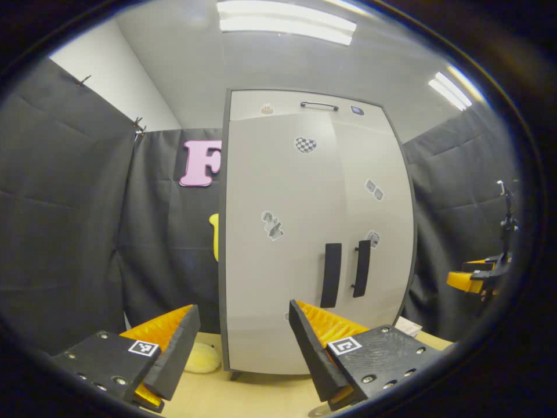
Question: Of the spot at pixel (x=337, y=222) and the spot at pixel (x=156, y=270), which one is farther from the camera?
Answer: The spot at pixel (x=156, y=270).

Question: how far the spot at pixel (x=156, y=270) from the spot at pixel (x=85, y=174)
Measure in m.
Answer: About 0.675 metres.

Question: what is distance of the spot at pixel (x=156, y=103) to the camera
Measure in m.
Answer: About 1.594 metres.

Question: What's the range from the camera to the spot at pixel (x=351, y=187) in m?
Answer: About 0.450 metres.

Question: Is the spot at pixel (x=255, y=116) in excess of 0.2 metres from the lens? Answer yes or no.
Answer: Yes.

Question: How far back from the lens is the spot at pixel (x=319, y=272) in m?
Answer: About 0.391 metres.

